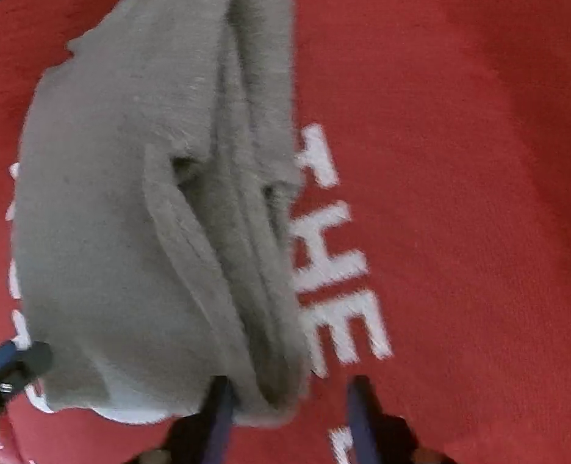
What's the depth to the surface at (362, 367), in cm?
~14.0 cm

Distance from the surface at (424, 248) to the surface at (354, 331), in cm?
~4.3 cm

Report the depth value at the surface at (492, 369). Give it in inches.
~4.7 in

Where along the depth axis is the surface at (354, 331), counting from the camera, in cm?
~14.3 cm

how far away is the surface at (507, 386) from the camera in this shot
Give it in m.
~0.116 m

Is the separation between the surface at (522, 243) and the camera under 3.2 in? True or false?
False

